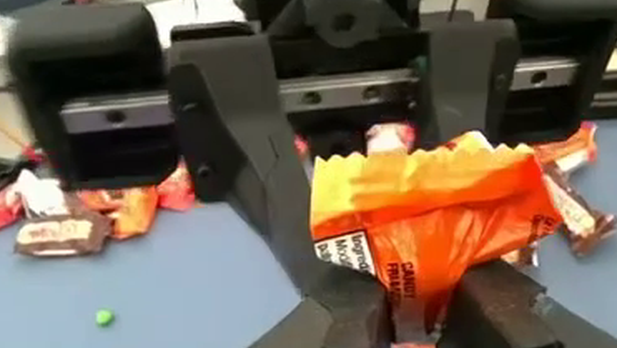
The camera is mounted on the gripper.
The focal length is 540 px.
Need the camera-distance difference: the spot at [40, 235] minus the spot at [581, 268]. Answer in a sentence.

Depth-wise, the spot at [40, 235] exceeds the spot at [581, 268] by 6.0 inches.

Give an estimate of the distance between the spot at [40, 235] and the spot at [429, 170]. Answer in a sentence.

The distance separating the spot at [40, 235] and the spot at [429, 170] is roughly 22.1 inches.

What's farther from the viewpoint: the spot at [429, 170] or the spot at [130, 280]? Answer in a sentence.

Ranking the spot at [429, 170] and the spot at [130, 280] by depth, the farther comes out as the spot at [130, 280].

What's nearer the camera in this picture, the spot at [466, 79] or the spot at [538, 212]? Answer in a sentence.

Between the spot at [466, 79] and the spot at [538, 212], the one that comes first in depth is the spot at [538, 212].

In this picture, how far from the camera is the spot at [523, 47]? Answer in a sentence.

In camera coordinates, the spot at [523, 47] has a depth of 7.1 inches.

